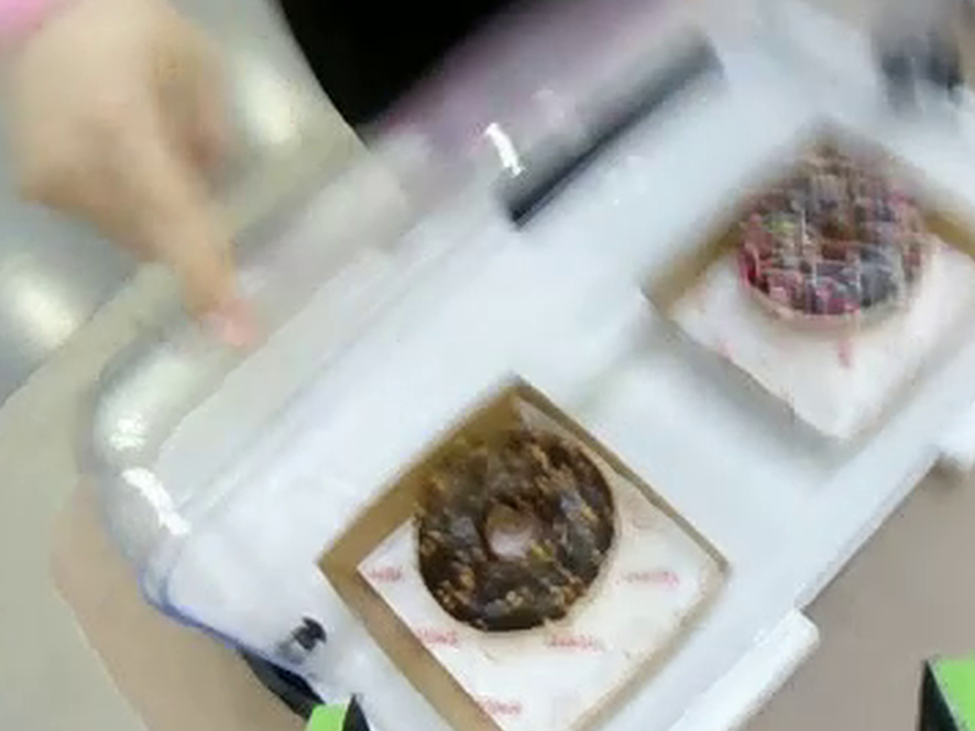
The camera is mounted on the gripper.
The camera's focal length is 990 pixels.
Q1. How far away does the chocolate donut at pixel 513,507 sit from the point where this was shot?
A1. about 43.6 cm

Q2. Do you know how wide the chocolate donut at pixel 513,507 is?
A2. about 8.9 cm

